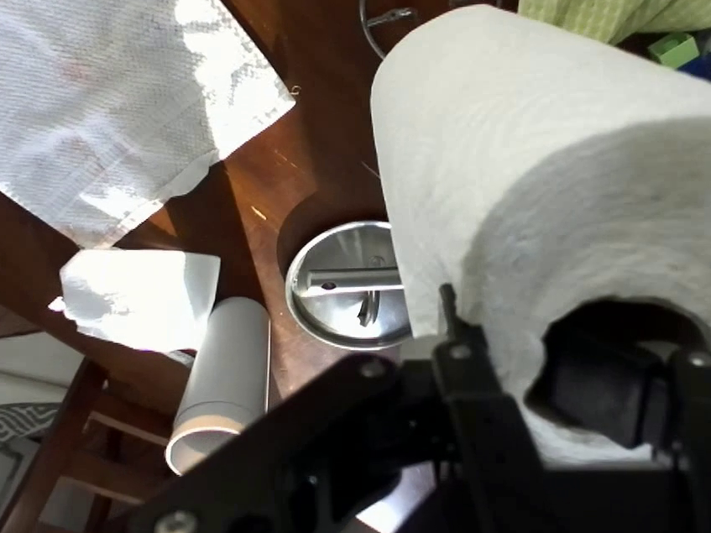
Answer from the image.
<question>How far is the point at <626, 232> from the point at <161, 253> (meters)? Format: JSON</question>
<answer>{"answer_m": 0.608}</answer>
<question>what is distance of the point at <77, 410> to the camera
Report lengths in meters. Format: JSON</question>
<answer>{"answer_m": 0.851}</answer>
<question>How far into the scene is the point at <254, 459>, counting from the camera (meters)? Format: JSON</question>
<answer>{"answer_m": 0.096}</answer>
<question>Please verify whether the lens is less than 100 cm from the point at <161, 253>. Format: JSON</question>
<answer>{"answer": true}</answer>
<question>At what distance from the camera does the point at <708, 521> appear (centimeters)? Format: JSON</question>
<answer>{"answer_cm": 7.2}</answer>
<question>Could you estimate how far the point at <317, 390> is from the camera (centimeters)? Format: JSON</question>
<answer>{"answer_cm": 11.4}</answer>
